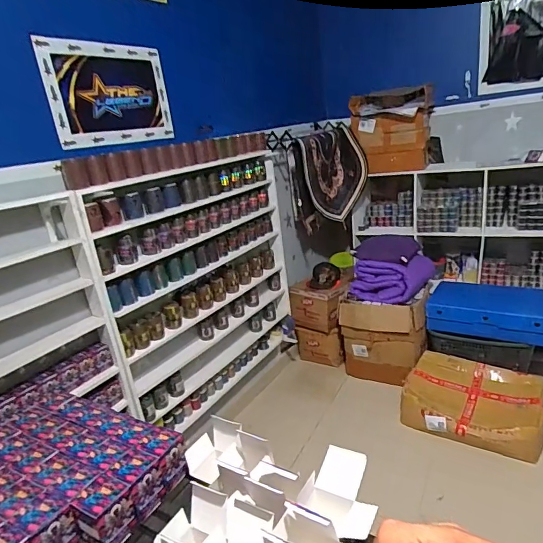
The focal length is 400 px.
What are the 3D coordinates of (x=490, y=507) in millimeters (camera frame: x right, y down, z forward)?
(903, 976, 1664)

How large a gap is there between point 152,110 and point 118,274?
0.757m

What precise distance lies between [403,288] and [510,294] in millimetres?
541

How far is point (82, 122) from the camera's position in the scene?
5.003 ft

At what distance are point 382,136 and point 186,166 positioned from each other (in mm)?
1355

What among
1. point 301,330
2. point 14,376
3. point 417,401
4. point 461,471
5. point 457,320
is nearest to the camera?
point 14,376

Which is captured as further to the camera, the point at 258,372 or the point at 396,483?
the point at 258,372

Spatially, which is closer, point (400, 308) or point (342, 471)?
point (342, 471)

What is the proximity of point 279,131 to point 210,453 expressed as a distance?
6.672 feet

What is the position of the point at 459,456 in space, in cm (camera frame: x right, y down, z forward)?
(86.6, 85.4, 185.6)

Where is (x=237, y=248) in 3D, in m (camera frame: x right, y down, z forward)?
(-0.187, -0.130, 2.244)

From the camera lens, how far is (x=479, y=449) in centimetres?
185.7

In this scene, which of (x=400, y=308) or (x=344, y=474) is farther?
(x=400, y=308)

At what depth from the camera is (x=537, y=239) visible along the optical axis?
8.156ft

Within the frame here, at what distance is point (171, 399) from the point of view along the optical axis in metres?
1.917

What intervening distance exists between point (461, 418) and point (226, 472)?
1720mm

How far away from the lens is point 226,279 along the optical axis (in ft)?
7.150

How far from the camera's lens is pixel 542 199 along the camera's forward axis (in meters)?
2.381

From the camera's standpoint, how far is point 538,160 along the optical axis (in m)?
2.278

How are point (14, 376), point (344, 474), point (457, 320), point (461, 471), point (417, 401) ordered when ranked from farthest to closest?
point (457, 320) → point (417, 401) → point (461, 471) → point (14, 376) → point (344, 474)

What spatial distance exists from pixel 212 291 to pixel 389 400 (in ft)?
3.864

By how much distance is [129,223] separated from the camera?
5.409 ft

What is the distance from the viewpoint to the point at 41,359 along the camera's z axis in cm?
139.5
